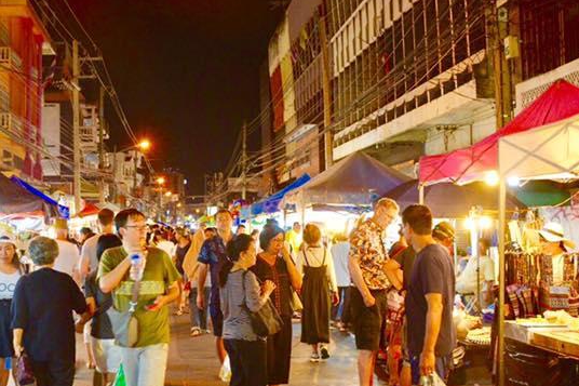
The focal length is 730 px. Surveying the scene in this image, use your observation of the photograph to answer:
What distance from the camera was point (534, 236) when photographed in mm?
12647

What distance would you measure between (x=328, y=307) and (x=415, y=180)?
11.0ft

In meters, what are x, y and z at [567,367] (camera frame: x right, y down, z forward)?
(2.17, 1.37, 6.10)

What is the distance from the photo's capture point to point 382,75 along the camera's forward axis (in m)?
27.3

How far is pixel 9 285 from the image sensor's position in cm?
719

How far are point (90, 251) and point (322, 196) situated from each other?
4.75 meters

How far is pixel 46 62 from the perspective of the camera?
4618cm

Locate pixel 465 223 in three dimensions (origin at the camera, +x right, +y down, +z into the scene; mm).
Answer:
(4164, 717, 18220)

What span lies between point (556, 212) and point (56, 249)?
11.3 meters

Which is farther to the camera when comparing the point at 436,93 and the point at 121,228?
the point at 436,93

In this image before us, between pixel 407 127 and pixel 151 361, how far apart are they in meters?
18.0

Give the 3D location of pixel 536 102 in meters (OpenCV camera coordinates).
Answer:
(2.94, -1.10, 9.21)

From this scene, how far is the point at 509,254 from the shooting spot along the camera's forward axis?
34.5ft

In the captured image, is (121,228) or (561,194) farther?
(561,194)

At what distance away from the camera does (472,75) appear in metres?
18.9

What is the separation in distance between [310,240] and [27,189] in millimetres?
5881

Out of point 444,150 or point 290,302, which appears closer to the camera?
point 290,302

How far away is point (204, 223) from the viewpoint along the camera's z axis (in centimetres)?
3598

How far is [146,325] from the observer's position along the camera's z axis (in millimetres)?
6196

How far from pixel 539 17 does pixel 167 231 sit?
1443 cm

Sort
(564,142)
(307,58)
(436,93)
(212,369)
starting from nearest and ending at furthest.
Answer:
(564,142) < (212,369) < (436,93) < (307,58)

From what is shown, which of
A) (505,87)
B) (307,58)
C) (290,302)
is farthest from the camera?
(307,58)

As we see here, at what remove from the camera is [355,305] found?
27.8ft
